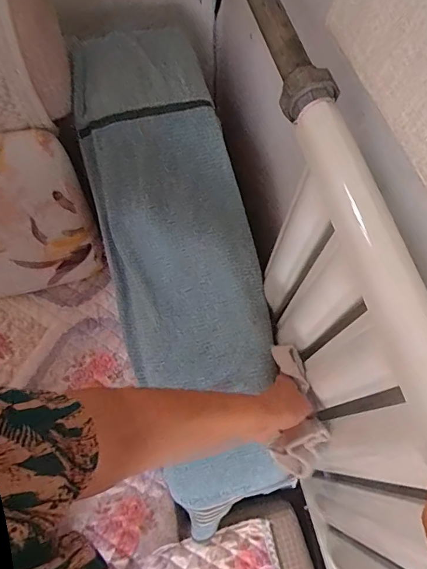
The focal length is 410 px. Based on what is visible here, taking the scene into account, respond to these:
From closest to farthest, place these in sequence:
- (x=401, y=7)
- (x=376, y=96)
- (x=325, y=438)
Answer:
(x=401, y=7), (x=376, y=96), (x=325, y=438)

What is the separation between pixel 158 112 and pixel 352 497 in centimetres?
67.6

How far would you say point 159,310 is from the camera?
67.9cm

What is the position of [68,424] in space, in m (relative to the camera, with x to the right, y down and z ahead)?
(-0.111, 0.107, 0.316)

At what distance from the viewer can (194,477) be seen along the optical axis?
24.03 inches

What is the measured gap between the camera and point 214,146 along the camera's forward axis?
673 mm

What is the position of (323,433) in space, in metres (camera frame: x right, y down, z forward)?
(0.140, 0.190, 0.525)

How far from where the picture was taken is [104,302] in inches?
32.28

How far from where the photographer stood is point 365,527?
0.62 metres

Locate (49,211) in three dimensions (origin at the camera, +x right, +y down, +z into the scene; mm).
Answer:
(-270, -120, 676)

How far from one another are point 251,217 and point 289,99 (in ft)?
2.03

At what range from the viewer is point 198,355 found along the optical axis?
0.65 meters

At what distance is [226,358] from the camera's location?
65.5 centimetres

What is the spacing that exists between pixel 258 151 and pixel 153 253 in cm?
38.9

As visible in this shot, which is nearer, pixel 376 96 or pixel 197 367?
pixel 376 96

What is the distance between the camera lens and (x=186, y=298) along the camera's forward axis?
67.7 cm

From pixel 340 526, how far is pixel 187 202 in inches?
22.62

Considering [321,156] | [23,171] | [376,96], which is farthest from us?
[23,171]

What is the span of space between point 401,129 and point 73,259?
627 millimetres

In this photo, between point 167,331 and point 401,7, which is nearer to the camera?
point 401,7

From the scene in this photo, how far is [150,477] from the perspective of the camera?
2.420ft

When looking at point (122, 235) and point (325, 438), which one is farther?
point (122, 235)

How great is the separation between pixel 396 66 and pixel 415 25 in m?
0.03
